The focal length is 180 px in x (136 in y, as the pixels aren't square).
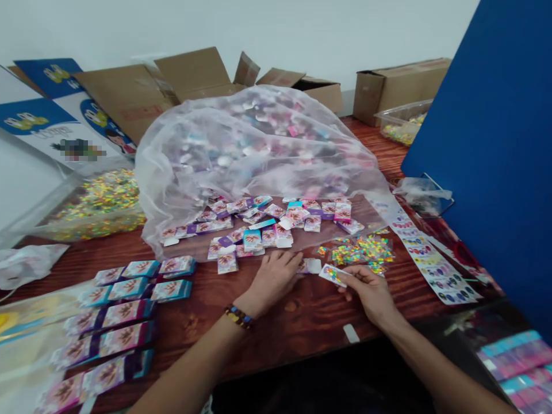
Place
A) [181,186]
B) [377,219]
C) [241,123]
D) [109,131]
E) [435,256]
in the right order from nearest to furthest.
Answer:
[435,256] < [377,219] < [181,186] < [241,123] < [109,131]

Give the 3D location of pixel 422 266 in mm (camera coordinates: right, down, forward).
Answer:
(317, 170, 353)

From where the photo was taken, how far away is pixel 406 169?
0.531m

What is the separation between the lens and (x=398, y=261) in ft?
1.212

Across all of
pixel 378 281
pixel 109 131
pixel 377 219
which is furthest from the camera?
pixel 109 131

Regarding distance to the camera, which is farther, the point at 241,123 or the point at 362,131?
the point at 362,131

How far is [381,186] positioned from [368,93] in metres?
0.718

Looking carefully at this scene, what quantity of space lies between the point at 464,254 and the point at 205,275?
0.593m

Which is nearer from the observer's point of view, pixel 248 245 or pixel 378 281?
pixel 378 281

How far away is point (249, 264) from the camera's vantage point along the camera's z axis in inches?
17.52

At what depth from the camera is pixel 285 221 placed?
47.4 centimetres

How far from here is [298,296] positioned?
37.2cm

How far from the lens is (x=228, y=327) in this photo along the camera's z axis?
27.3cm

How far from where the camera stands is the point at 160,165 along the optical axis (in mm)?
531

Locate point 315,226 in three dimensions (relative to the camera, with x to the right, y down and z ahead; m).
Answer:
(0.105, 0.068, 0.466)

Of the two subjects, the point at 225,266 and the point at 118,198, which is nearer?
the point at 225,266

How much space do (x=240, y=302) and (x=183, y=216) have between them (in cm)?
35.5

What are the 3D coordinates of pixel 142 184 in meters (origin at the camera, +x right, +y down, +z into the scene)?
(-0.329, -0.075, 0.498)

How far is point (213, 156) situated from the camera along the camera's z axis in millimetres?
612

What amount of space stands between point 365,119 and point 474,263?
38.25 inches

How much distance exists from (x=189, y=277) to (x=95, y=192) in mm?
566

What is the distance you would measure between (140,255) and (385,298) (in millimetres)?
609

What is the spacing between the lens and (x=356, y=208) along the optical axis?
0.502 m
